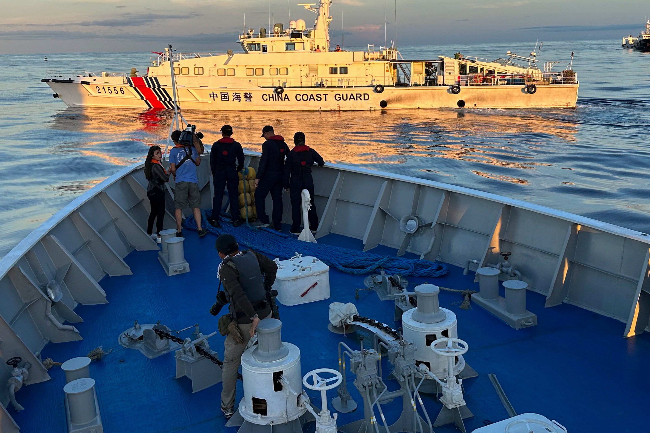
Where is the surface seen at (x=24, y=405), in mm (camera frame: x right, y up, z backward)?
(-2112, -1328, -4345)

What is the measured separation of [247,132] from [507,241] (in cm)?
2599

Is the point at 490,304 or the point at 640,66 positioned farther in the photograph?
the point at 640,66

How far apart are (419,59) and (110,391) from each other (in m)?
36.6

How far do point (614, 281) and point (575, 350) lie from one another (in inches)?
32.7

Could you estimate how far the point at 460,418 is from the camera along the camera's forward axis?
3.77 m

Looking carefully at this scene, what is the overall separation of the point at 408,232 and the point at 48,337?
149 inches

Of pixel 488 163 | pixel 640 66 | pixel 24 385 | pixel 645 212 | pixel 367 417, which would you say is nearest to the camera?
pixel 367 417

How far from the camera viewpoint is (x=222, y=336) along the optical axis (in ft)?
17.6

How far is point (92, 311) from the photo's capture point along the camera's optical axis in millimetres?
5928

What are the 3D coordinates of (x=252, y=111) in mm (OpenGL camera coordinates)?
(-4403, 6407, -36605)

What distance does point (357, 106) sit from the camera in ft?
118

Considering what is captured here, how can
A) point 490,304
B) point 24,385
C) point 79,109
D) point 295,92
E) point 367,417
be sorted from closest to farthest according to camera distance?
point 367,417
point 24,385
point 490,304
point 295,92
point 79,109

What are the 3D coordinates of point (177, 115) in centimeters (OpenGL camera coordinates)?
(-222, 152, -911)

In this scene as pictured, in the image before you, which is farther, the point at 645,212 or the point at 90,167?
the point at 90,167

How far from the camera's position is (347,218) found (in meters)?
7.95

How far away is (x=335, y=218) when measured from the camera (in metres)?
8.08

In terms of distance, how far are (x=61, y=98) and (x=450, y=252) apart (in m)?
41.8

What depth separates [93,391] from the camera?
3.97 m

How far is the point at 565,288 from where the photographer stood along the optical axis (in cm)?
551

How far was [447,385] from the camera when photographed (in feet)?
12.3

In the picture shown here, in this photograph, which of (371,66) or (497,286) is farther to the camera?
(371,66)

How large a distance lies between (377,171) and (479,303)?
319cm
